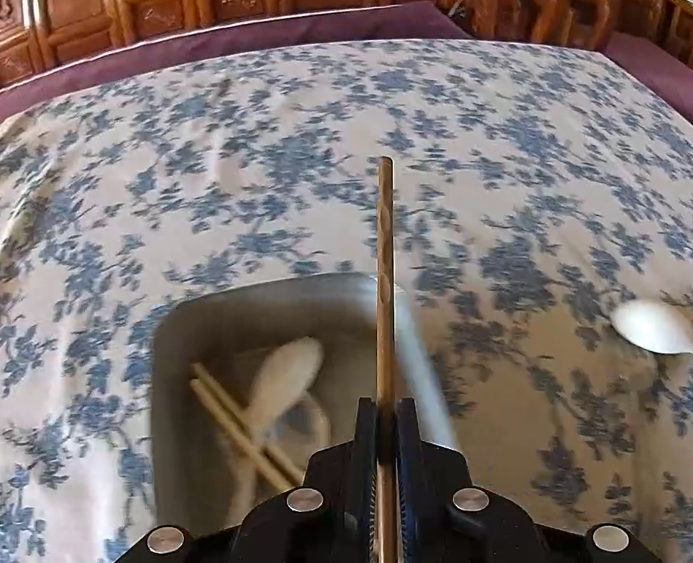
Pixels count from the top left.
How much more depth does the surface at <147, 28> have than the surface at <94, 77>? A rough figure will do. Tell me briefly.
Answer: Close to 14 centimetres.
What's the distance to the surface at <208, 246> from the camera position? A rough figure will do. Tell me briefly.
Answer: That's 31 centimetres.
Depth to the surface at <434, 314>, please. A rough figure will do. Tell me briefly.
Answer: About 27 centimetres.
